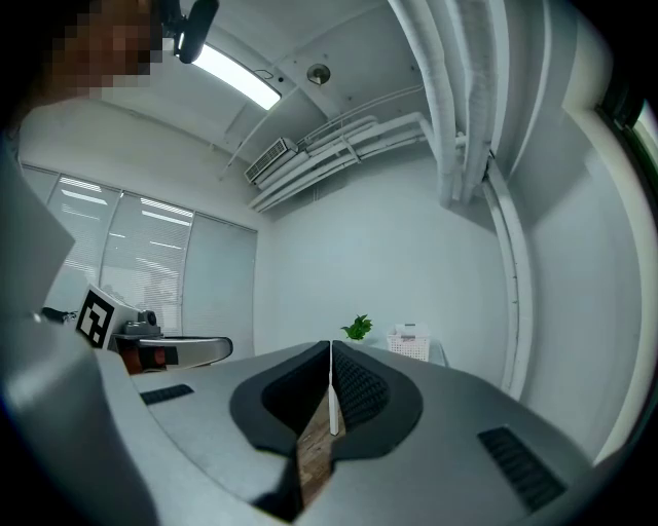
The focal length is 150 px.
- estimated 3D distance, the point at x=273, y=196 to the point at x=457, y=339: 2.91 m
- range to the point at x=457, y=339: 1.04 m
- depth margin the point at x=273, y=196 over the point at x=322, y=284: 0.35 m
